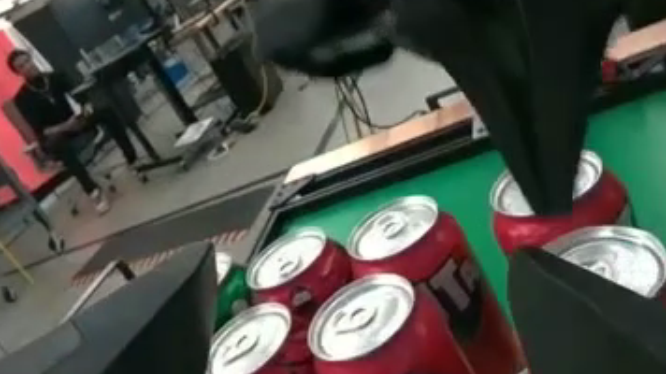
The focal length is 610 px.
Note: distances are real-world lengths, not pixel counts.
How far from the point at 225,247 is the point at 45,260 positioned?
195.6cm

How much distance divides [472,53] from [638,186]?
40.5 centimetres

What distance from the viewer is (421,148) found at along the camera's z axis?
0.792m

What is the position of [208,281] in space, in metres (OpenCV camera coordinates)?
(-0.020, 0.015, 0.098)

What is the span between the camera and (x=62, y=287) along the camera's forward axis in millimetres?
3661

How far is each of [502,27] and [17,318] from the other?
13.090 feet

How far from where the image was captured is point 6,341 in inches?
133.09

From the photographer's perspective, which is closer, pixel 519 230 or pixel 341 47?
pixel 341 47

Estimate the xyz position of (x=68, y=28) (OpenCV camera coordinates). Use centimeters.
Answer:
(-182.0, -108.6, 404.0)

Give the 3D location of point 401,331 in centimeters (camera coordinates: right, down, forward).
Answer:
(2.9, 6.3, 26.6)

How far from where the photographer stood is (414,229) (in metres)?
0.327

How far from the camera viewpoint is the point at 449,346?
0.281 metres

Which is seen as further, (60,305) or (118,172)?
(118,172)

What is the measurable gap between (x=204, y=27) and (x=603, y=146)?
450.2 cm

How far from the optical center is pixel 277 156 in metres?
3.767

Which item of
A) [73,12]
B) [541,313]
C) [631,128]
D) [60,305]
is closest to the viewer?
[541,313]

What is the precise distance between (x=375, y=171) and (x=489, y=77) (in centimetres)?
59.9

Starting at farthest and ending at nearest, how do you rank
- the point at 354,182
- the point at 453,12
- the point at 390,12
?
the point at 354,182, the point at 390,12, the point at 453,12

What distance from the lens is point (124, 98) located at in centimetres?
459.4

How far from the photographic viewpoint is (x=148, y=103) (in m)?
5.309

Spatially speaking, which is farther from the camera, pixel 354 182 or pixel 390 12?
pixel 354 182

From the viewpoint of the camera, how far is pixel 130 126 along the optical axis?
15.129 feet
